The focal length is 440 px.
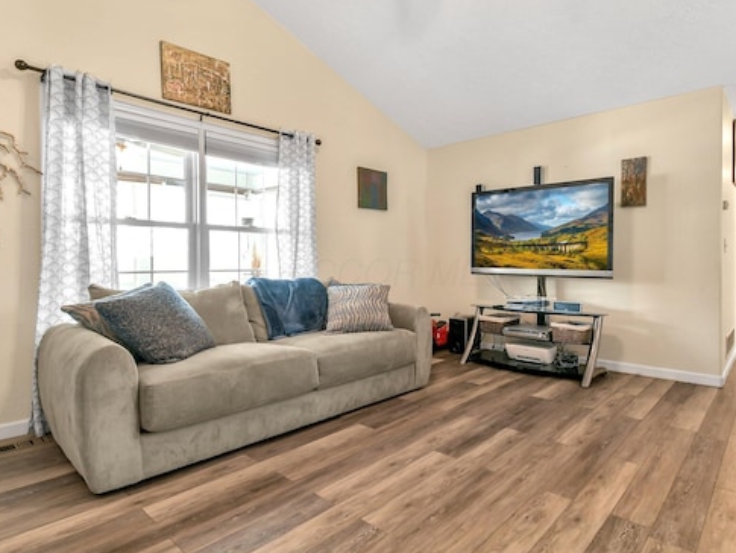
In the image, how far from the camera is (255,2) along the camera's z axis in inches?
143

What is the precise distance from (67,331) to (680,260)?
4153mm

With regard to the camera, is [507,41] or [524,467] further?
[507,41]

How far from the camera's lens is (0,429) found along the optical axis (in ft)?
8.78

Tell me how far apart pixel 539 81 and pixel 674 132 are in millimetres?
1152

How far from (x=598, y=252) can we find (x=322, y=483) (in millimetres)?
2827

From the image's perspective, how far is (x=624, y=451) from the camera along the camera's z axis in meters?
2.16

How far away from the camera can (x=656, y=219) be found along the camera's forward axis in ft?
11.3

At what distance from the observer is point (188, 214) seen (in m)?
3.41

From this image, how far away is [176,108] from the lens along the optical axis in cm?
327

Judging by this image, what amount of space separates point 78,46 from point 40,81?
1.05 feet

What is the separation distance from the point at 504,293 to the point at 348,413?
233cm

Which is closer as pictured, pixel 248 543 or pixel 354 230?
pixel 248 543

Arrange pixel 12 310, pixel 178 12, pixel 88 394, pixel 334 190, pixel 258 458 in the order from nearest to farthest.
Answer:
pixel 88 394
pixel 258 458
pixel 12 310
pixel 178 12
pixel 334 190

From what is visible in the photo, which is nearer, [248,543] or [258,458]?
[248,543]

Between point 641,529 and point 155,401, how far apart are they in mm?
2018

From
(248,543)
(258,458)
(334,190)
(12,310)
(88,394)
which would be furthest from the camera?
(334,190)

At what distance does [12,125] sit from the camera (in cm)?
268

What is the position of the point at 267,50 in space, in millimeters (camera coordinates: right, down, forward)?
(-812, -1865, 3726)

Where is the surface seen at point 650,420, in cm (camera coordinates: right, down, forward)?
(173, 88, 257)

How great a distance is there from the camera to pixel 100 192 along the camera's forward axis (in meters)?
2.87

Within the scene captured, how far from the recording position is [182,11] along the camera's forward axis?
3.26 meters

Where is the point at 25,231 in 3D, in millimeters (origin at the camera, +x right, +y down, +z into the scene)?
(-1963, -261, 2743)
